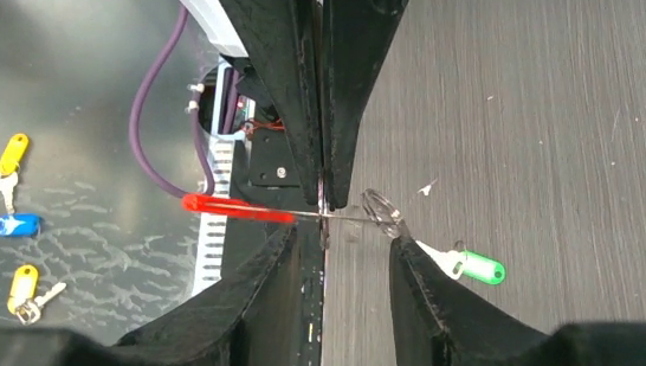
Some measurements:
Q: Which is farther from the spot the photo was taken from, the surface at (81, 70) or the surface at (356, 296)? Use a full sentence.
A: Of the surface at (81, 70) and the surface at (356, 296), the camera is farther from the surface at (81, 70).
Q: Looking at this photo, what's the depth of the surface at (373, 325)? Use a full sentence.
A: The camera sees the surface at (373, 325) at a depth of 48.1 centimetres.
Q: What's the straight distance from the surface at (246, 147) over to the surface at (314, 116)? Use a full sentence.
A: Measured point to point, the surface at (246, 147) and the surface at (314, 116) are 41.5 centimetres apart.
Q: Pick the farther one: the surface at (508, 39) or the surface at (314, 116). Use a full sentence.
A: Between the surface at (508, 39) and the surface at (314, 116), the more distant from the lens is the surface at (508, 39).
